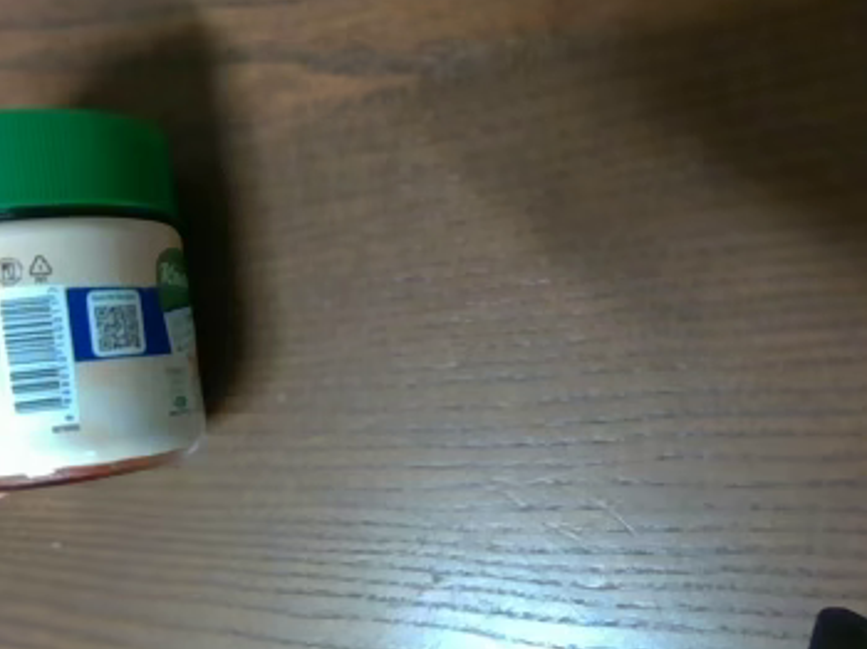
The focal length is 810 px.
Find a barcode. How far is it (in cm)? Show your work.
Position in the image: (30, 310)
Endpoints: (30, 295), (44, 410)
Apparent size = √((44 - 30)² + (410 - 295)²) = 116 px
Physical size ≈ 2.6 cm
Distance = focal length · physical size / apparent size = 810 · 2.6 / 116 = 18.2 cm
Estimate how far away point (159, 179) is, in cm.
20.1
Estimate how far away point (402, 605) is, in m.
0.221
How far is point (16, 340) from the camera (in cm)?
17.6
